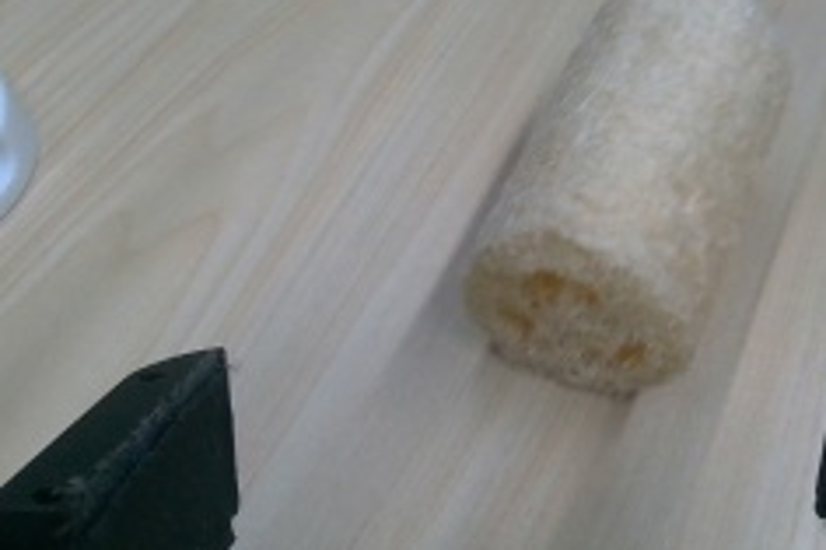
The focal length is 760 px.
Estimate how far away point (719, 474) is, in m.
0.159
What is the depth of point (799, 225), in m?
0.191
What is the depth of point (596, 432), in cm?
16.4
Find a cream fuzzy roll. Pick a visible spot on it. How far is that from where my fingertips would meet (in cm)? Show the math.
Where the fingertips would meet: at (527, 394), depth ≈ 11.4 cm
Cream fuzzy roll: at (607, 229), depth ≈ 13.1 cm
Ahead = object depth − fingertip depth = 13.1 − 11.4 = 1.7 cm
Right of the fingertips ≈ 1.5 cm
Down from the fingertips ≈ -2.7 cm
Total distance = √(ahead² + right² + down²) = √(1.7² + 1.5² + (-2.7)²) = 3.5 cm
